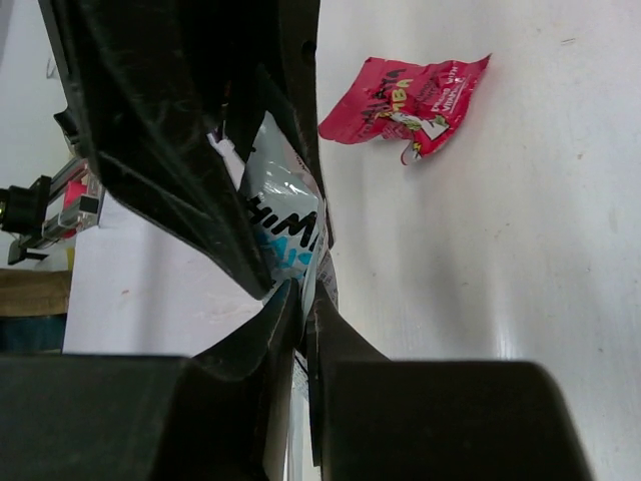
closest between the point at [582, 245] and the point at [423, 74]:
the point at [582, 245]
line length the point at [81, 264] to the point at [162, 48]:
79.0 centimetres
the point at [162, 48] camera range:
10.2 centimetres
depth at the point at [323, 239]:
13.9 centimetres
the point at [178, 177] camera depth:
13.0 centimetres
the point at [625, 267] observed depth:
18.0 centimetres
